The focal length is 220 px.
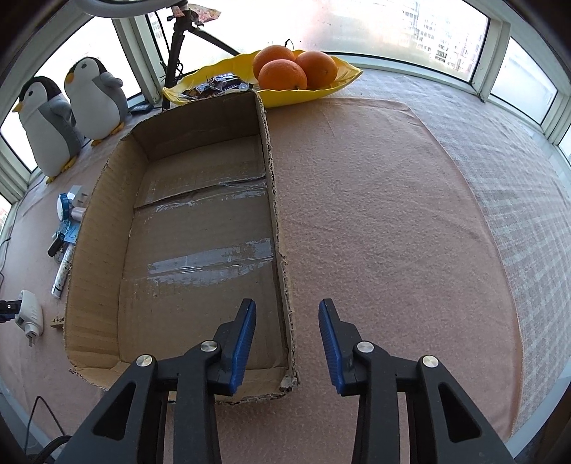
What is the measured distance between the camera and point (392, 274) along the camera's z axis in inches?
6.34

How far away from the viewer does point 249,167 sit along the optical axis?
0.209 meters

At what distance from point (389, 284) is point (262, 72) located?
0.986 feet

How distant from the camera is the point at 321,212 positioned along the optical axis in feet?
0.616

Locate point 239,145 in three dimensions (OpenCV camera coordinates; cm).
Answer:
(-5.1, -11.8, 22.7)

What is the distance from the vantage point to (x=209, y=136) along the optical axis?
0.744 feet

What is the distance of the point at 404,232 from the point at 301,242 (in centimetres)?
9.4

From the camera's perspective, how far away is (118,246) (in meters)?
0.173

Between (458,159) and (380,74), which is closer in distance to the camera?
(458,159)

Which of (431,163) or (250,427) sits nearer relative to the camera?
(250,427)

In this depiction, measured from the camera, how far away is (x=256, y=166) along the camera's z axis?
209 millimetres

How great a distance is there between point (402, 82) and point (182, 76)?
48.3 cm

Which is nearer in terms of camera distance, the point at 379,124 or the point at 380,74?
the point at 379,124

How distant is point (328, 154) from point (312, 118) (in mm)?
77

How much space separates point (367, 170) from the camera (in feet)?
0.676

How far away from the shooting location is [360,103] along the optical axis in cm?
26.5

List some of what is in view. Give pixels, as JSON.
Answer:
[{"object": "empty cardboard box", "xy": [282, 232]}]

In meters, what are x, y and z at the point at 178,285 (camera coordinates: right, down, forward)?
(-0.087, 0.030, 0.163)
